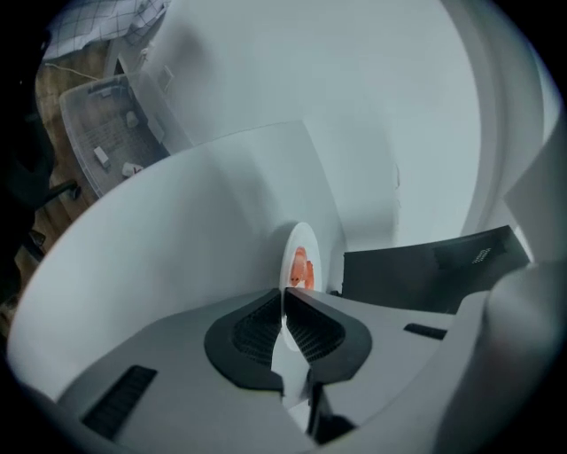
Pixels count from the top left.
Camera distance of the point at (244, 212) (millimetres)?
Maybe 113 millimetres.

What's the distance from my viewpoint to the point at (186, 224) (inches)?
Somewhere near 2.8 inches.

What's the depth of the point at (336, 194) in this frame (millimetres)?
It's about 450 millimetres away.

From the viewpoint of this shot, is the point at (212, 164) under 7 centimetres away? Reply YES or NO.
NO

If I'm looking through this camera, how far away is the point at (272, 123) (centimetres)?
Roughly 35.2 centimetres from the viewpoint.

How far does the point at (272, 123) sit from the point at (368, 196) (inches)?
Around 15.6 inches.

